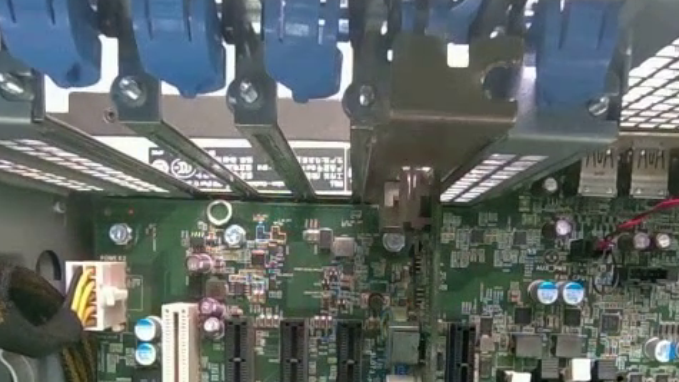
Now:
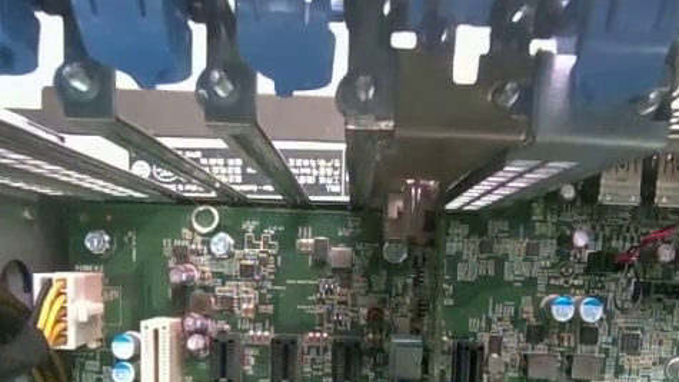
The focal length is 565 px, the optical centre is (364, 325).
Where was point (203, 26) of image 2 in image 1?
[233, 46]
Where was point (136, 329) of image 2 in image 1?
[157, 314]
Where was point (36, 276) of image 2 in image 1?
[68, 264]
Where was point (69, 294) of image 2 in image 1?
[98, 280]
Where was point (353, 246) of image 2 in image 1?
[355, 236]
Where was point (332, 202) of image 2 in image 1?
[336, 196]
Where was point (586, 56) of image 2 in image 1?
[544, 68]
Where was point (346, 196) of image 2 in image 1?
[349, 191]
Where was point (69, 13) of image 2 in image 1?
[129, 36]
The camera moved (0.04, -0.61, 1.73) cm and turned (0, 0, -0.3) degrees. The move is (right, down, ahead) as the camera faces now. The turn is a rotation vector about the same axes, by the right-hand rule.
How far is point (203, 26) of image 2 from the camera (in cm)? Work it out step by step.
In image 1: (233, 46)
Lens distortion: small
Without the rotation = (233, 46) rotated by (0, 0, 0.3) degrees = (234, 45)
Shift in x = 234 - 203 = 31 px
Pixels from centre = 234 - 364 = -130 px
Depth = (focal length * move right - pixels from centre * move ahead) / shift = (565 * 0.04 - (-130) * 1.73) / 31 = (22.6 - (-224.9)) / 31 = 247.5 / 31 = 8.0 cm
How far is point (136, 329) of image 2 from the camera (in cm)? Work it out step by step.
In image 1: (157, 314)
Lens distortion: small
Without the rotation = (157, 314) rotated by (0, 0, 0.3) degrees = (157, 313)
Shift in x = 157 - 136 = 21 px
Pixels from centre = 157 - 364 = -207 px
Depth = (focal length * move right - pixels from centre * move ahead) / shift = (565 * 0.04 - (-207) * 1.73) / 21 = (22.6 - (-358.11)) / 21 = 380.71 / 21 = 18.1 cm
